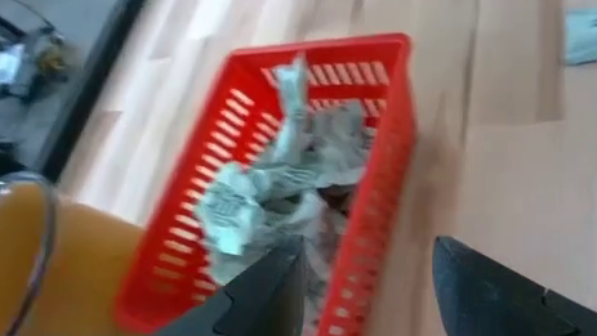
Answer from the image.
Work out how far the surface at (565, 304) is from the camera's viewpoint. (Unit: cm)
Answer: around 6.5 centimeters
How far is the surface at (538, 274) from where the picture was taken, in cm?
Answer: around 16.0 centimeters
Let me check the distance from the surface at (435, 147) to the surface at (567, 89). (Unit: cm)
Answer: around 6.6 centimeters
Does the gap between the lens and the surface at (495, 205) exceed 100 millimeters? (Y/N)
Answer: Y
